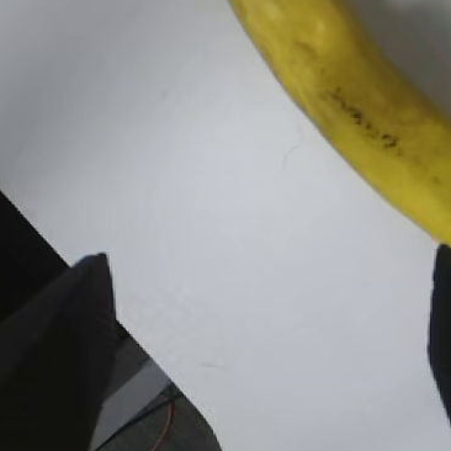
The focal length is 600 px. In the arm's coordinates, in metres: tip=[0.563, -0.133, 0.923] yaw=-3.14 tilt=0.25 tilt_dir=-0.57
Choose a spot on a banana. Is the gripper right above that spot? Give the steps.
Banana: at (372, 110)
Spot straight below the gripper: (333, 139)
Offset right in the image ≈ 0.017 m
Offset up in the image ≈ 0.023 m
Image right, in the arm's axes = (cos(yaw), sin(yaw)) = (cos(-3.14), sin(-3.14)) = (-1.000, -0.002)
Image up, in the arm's axes = (-sin(yaw), cos(yaw)) = (0.002, -1.000)
Move = offset right × image right + offset up × image up = 0.017 × (-1.000, -0.002) + 0.023 × (0.002, -1.000) = (-0.017, -0.023) m
Target = tip + move = (0.563, -0.133) + (-0.017, -0.023) = (0.546, -0.156) m
Distance to move = √((-0.017)² + (-0.023)²) = 0.029 m
Lined up (within 0.02 m)? 0.029 ≥ 0.02, so no
